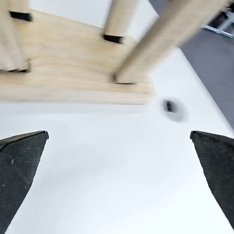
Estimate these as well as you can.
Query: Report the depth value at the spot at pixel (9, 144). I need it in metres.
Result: 0.067 m
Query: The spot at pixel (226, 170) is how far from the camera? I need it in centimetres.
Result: 6.4 cm
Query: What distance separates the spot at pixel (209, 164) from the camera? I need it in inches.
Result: 3.1 in
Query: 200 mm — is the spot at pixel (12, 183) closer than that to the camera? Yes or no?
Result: yes
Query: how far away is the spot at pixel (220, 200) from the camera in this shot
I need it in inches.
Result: 2.6 in
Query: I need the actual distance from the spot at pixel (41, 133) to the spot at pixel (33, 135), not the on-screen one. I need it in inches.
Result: 0.4 in
